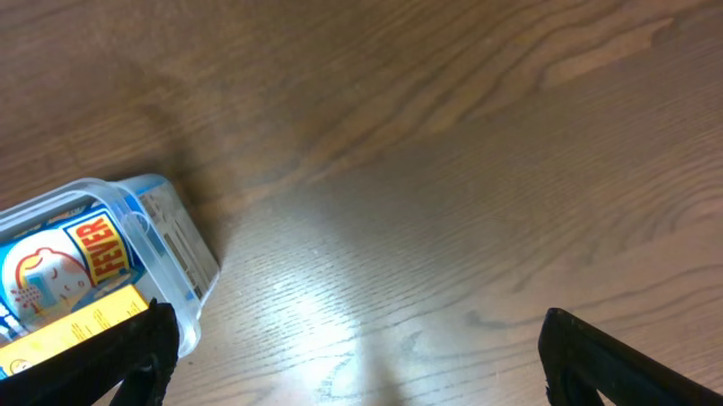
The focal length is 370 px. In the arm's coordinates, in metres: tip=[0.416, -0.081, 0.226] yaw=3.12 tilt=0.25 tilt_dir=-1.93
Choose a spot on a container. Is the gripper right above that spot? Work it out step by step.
Container: at (176, 275)
Going straight down, the gripper lands at: (337, 188)
Error right in the image ≈ -0.117 m
Error up in the image ≈ -0.051 m
Image right, in the arm's axes = (cos(yaw), sin(yaw)) = (cos(3.12), sin(3.12)) = (-1.000, 0.022)
Image up, in the arm's axes = (-sin(yaw), cos(yaw)) = (-0.022, -1.000)
Move = error right × image right + error up × image up = -0.117 × (-1.000, 0.022) + (-0.051) × (-0.022, -1.000) = (0.118, 0.048) m
Target = tip + move = (0.416, -0.081) + (0.118, 0.048) = (0.534, -0.033) m
Length of the move = √(0.118² + 0.048²) = 0.127 m
Lined up (within 0.02 m)? 0.127 ≥ 0.02, so no
